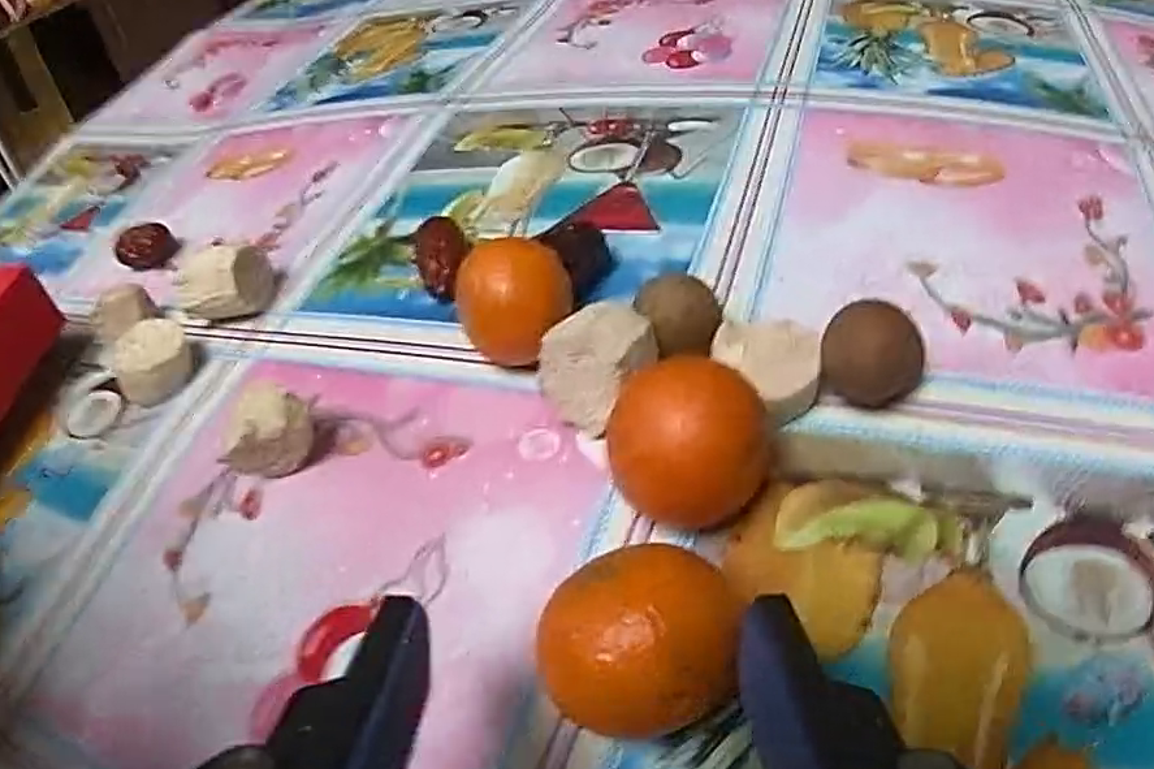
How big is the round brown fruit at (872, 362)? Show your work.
Physical span ≈ 2.4 cm
Opposite edges: (872, 299), (872, 407)
Apparent span = 407 - 299 = 108 px
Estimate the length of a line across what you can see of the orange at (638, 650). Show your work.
Physical span ≈ 3.1 cm
Opposite edges: (638, 545), (638, 738)
Apparent span = 738 - 545 = 193 px
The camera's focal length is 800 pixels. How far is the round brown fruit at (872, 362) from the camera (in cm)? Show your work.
Distance = focal length · physical span / apparent span = 800 · 2.4 / 108 = 17.8 cm
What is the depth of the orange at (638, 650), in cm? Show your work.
Distance = focal length · physical span / apparent span = 800 · 3.1 / 193 = 12.8 cm
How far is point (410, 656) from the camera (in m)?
0.103
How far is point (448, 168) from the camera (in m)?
0.290
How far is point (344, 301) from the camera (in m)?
0.245
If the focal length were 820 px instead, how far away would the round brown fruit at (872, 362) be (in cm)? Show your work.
Distance = focal length · physical span / apparent span = 820 · 2.4 / 108 = 18.2 cm
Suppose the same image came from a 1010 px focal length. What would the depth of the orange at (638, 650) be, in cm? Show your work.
Distance = focal length · physical span / apparent span = 1010 · 3.1 / 193 = 16.2 cm
